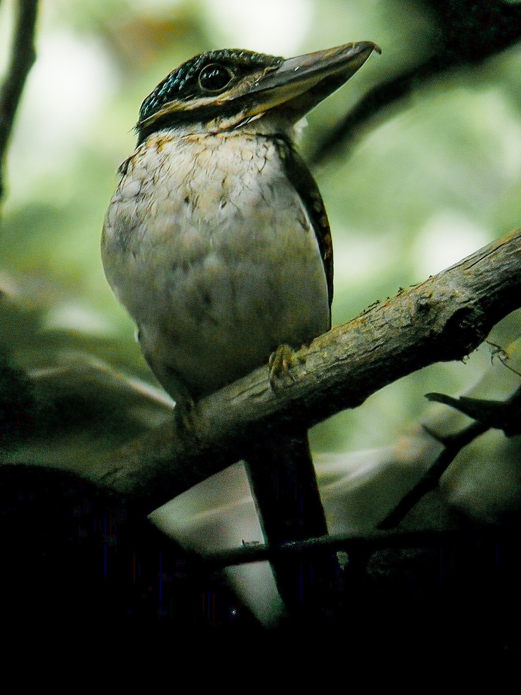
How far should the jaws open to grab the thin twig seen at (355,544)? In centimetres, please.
0.6 cm
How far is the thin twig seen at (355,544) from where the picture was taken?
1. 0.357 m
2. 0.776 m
1.
